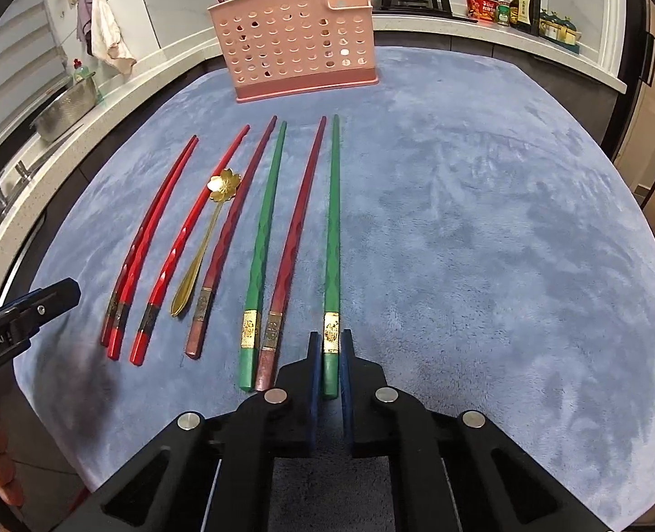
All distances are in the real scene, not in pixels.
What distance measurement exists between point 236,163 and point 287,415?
0.687 ft

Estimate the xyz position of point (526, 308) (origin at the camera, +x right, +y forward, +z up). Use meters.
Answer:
(0.102, 0.117, -0.021)

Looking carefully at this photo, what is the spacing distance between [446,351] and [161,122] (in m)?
0.478

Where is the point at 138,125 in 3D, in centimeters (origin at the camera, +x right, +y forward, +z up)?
(-39.8, 43.8, 29.9)

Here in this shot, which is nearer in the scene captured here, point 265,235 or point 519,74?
point 265,235

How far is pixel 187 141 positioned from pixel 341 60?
0.660 ft

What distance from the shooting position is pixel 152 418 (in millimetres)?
113

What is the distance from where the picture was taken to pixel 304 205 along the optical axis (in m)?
0.177

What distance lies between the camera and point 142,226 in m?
0.195

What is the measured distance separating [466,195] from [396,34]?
63.9 centimetres

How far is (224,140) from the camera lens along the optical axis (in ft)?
0.832

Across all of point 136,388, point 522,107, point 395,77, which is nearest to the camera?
point 136,388

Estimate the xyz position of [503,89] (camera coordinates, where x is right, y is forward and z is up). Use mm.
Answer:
(238, 270, 243)

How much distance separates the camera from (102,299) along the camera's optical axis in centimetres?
16.5

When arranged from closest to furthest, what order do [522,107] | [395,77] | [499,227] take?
[499,227], [522,107], [395,77]

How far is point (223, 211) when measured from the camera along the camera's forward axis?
19.0 centimetres

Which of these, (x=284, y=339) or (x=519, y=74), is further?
(x=519, y=74)

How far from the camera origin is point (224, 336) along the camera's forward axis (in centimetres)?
13.5

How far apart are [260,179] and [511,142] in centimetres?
22.1

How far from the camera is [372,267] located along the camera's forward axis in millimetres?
146

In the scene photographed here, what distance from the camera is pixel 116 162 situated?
308mm

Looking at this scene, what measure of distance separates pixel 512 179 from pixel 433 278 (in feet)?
0.376

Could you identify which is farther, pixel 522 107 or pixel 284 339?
pixel 522 107
